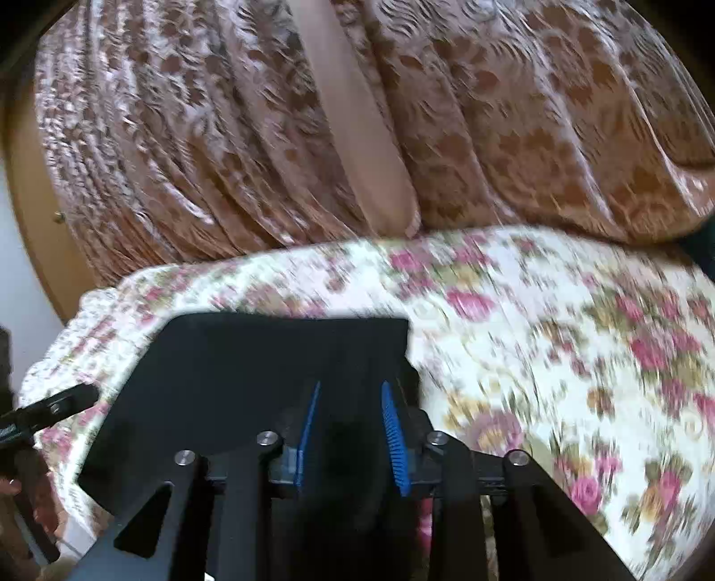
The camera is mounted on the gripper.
Would the bedspread @ 559,340 be more than 0.2 m from the camera in this shot?
yep
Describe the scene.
A black piece of fabric lies on a white surface covered in a pink floral pattern, with a shiny brown patterned fabric behind it. Black grippers with blue strips reach in from the bottom, and another dark gripper shows at the left edge.
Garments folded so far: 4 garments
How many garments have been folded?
So far, 4 garments have been folded.
Measure the point at 296,251 to the bedspread @ 559,340, straight line.
~0.467 m
is the camera less than 0.1 m away from the point at 517,270
nope
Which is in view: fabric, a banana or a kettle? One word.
Fabric
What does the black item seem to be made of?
It seems to be made of soft fabric.
